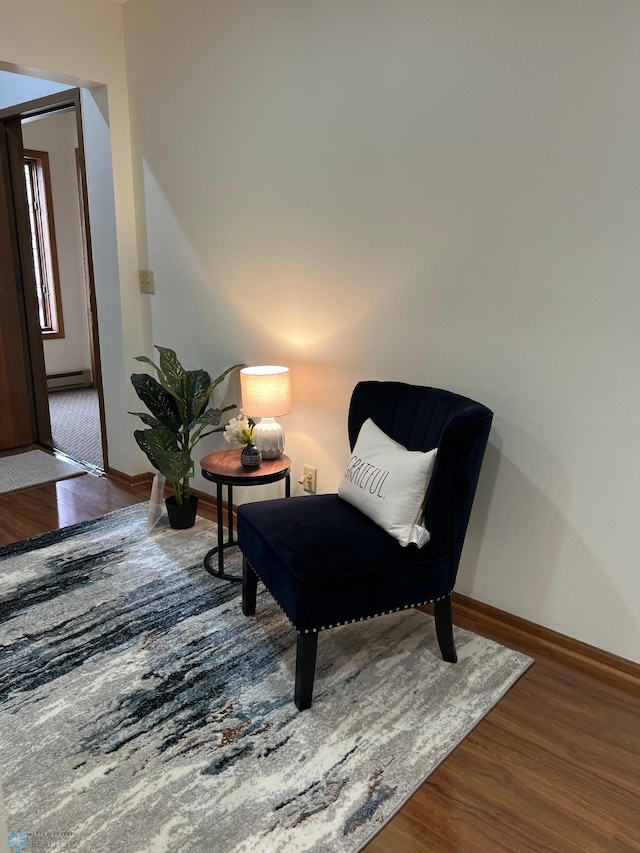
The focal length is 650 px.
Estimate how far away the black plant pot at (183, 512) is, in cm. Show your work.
Endpoints: (173, 495), (173, 529)
Real span ≈ 16.9 cm
Span in the image = 529 − 495 = 34 px
Depth = focal length × real span / span in the image = 650 × 16.9 / 34 = 323.1 cm
